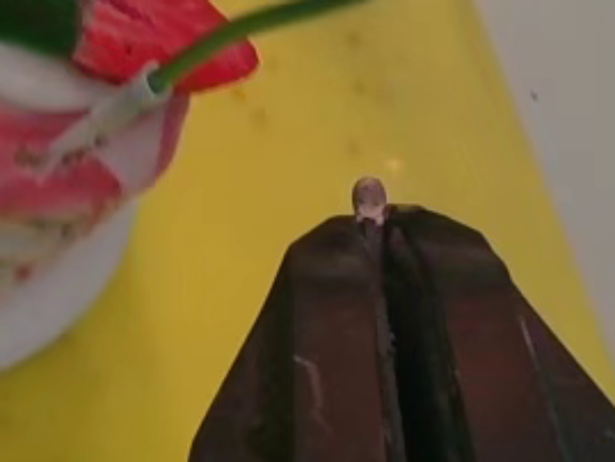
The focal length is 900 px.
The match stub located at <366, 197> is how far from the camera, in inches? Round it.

Somewhere near 4 inches.

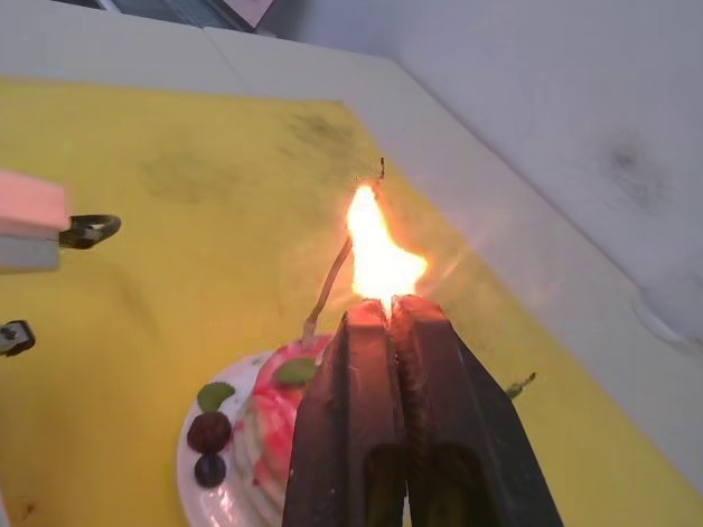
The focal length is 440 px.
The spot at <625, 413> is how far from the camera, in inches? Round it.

Somewhere near 15 inches.

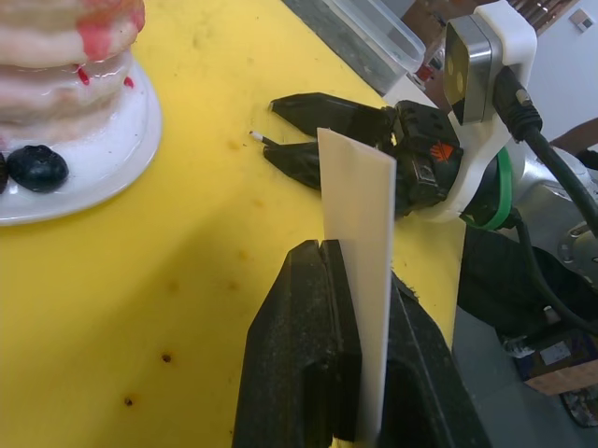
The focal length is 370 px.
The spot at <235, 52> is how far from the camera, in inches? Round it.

Somewhere near 9 inches.

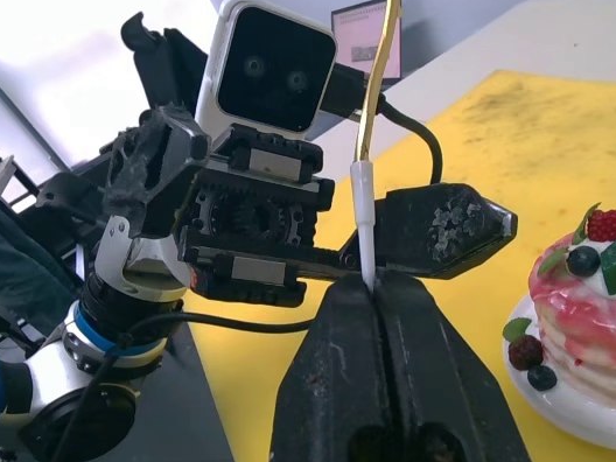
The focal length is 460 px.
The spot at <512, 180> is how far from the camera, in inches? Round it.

Somewhere near 16 inches.

